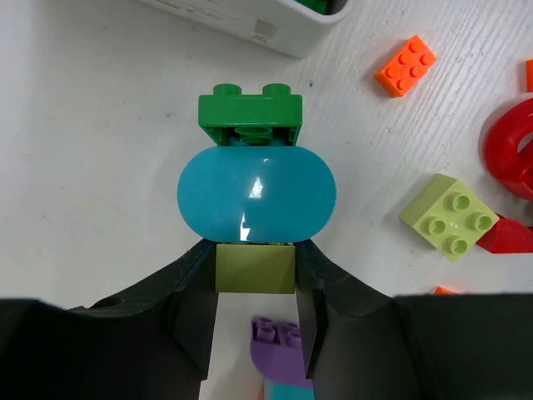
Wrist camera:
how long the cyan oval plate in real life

The actual length of the cyan oval plate is close to 62 mm.

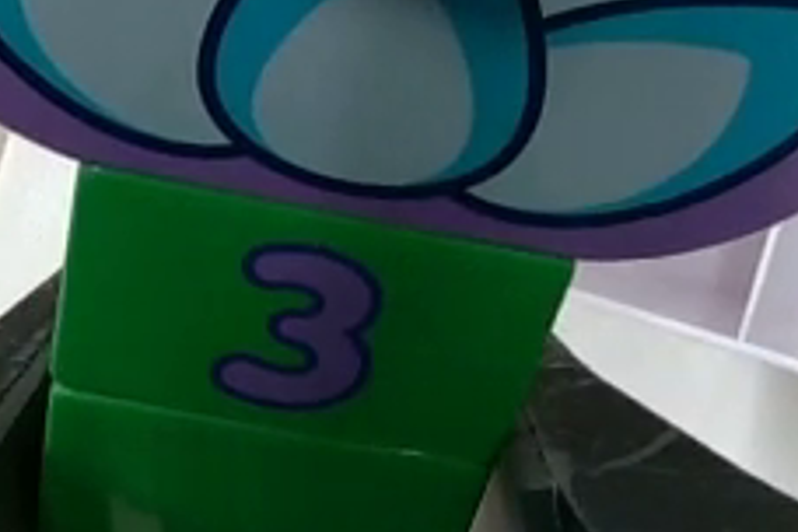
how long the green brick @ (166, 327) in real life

The actual length of the green brick @ (166, 327) is close to 33 mm.

